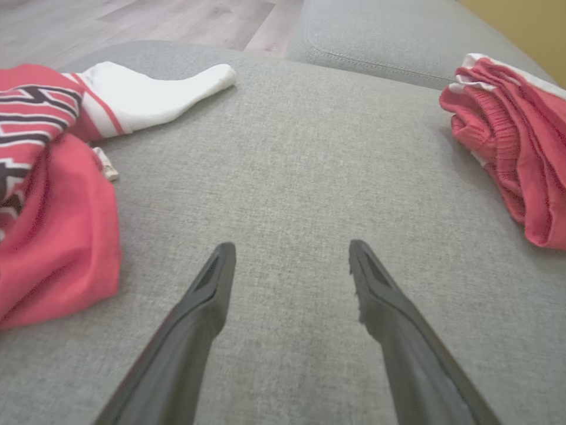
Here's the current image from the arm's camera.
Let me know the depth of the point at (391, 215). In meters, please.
It's 0.170 m away.
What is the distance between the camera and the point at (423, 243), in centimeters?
About 15.8 cm.
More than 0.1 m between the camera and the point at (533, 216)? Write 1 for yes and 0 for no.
1
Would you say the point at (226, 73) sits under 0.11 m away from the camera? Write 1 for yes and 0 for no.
0
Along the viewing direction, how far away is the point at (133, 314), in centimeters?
Estimated at 12.1 cm.
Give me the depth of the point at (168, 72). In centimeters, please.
It's roughly 27.8 cm from the lens.
